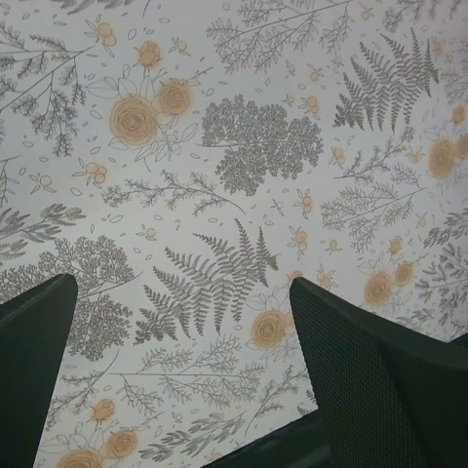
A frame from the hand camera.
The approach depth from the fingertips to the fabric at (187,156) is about 0.184 m.
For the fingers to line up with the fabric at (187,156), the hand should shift 0.004 m right.
